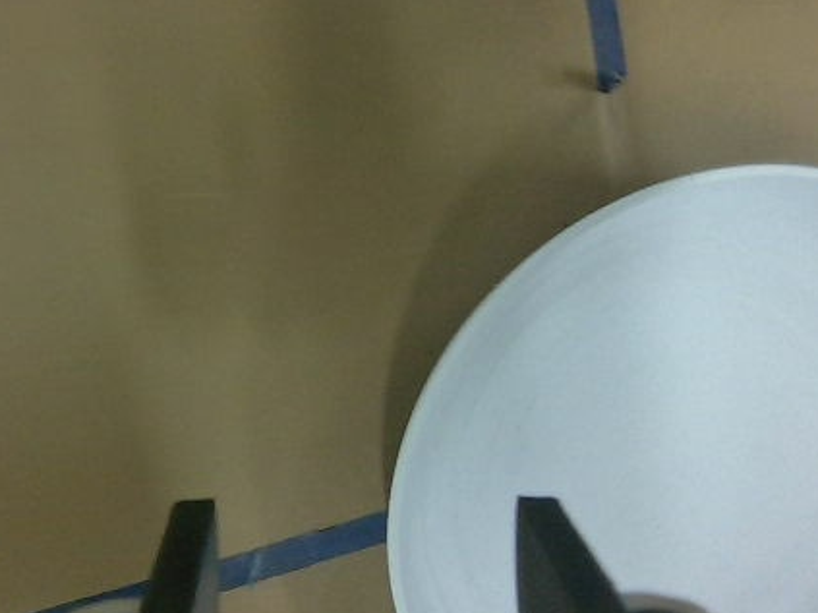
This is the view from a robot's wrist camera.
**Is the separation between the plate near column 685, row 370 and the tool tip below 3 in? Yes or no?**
No

